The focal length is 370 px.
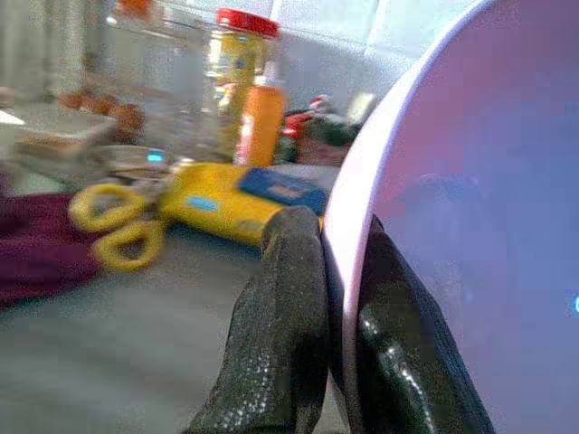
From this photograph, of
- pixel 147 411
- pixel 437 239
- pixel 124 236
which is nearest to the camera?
pixel 437 239

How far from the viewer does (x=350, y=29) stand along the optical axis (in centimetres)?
60.1

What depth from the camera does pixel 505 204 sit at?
0.440ft

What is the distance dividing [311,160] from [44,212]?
12.77 inches

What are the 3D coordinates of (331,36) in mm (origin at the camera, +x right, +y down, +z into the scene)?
(74, -295, 613)

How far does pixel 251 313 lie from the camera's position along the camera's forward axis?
6.0 centimetres

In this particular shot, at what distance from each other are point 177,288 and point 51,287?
0.08m

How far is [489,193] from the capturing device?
5.19 inches

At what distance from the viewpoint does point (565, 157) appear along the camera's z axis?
0.420ft

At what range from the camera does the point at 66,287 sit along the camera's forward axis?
0.25 metres

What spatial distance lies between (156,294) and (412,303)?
9.47 inches

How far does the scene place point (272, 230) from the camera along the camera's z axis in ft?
0.26

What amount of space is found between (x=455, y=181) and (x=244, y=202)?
9.22 inches

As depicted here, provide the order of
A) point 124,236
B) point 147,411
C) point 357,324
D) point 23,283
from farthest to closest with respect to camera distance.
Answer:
point 124,236, point 23,283, point 147,411, point 357,324

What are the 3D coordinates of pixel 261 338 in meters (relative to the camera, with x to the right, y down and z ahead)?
(-0.004, 0.019, 0.055)

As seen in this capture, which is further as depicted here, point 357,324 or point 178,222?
point 178,222

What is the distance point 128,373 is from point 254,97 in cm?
36.1

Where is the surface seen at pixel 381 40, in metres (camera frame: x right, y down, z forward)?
(0.152, -0.278, 0.589)

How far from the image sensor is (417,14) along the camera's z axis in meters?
0.56

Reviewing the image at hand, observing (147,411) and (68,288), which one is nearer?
(147,411)

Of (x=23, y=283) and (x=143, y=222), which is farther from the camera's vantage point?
(x=143, y=222)

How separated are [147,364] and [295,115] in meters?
0.39

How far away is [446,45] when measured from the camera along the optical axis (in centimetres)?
6.4
